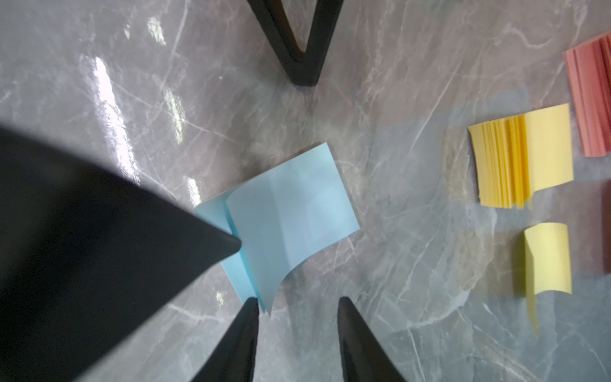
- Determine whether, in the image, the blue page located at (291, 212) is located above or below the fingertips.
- Above
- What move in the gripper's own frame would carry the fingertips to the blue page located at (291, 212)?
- 0.2 inches left, 0.9 inches up and 1.5 inches forward
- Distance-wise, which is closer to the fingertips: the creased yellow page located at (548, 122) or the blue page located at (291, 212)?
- The blue page
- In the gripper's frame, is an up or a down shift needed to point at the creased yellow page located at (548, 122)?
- Up
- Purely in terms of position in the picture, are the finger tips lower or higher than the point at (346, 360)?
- Higher
